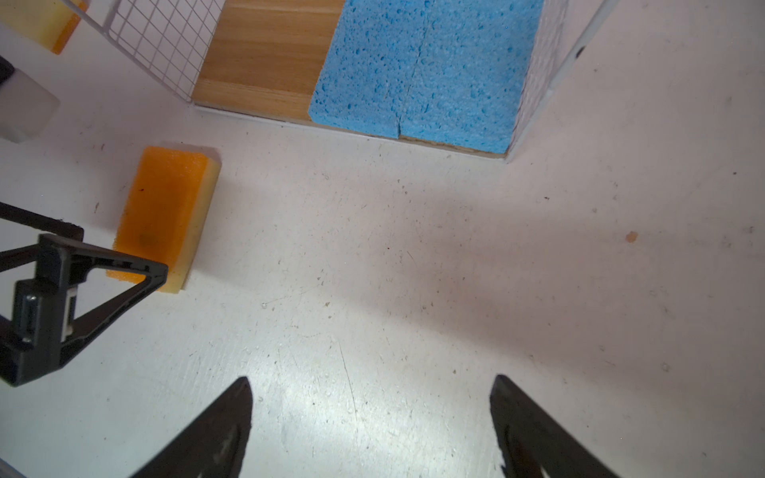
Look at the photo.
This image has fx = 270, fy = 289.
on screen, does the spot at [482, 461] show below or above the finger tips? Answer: Below.
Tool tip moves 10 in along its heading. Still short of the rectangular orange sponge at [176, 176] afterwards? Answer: No.
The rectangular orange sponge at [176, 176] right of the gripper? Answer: No.
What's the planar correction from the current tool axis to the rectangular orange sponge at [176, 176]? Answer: Left by 6.6 in / up by 1.0 in.
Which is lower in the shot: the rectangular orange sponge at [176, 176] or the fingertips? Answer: The fingertips.
